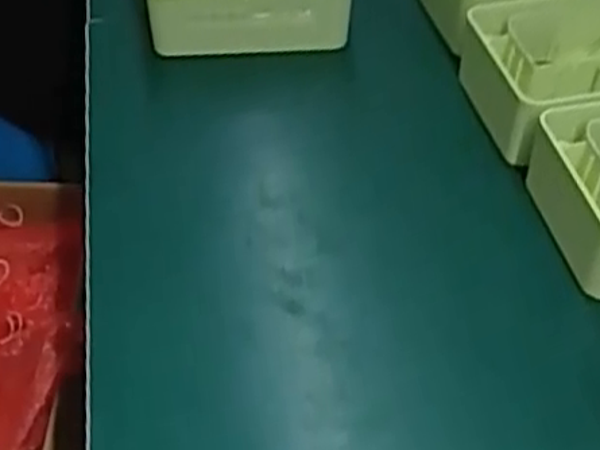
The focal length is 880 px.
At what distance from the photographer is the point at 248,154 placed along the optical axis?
621 mm

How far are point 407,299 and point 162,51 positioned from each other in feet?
0.87

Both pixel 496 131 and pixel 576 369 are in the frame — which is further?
pixel 496 131

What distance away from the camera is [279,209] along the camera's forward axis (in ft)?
1.82

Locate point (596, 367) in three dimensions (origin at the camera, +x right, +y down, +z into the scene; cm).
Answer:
(14.9, 7.2, 45.6)

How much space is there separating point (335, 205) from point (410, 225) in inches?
1.89

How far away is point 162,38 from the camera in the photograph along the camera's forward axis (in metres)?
0.62

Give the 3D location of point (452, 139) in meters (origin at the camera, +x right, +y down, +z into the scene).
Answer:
(0.099, -0.055, 0.597)

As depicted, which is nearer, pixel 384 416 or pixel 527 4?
pixel 384 416

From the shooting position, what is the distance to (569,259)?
489mm

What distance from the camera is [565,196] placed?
50.9 cm

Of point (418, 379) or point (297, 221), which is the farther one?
point (297, 221)

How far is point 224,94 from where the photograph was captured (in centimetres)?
65.4

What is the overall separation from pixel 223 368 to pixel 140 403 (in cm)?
4.5

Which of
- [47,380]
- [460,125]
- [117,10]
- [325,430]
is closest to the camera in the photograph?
[325,430]

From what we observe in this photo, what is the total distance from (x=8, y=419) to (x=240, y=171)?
48.5 cm

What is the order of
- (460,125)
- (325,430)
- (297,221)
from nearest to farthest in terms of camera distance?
(325,430)
(297,221)
(460,125)

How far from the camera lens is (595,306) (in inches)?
19.01

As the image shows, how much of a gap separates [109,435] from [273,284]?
0.12m

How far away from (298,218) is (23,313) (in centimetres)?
51.9

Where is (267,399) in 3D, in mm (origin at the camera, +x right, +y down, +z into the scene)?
(-16, 86, 430)

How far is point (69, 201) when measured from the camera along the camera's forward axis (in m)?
1.08

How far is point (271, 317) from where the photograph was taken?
46.7 cm
